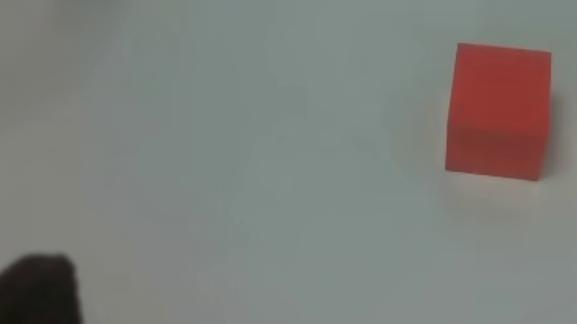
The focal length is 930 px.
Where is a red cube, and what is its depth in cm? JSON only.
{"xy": [499, 109], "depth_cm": 37.3}
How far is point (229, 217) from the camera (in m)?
0.387
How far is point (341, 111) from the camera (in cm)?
42.0
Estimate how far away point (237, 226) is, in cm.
38.5
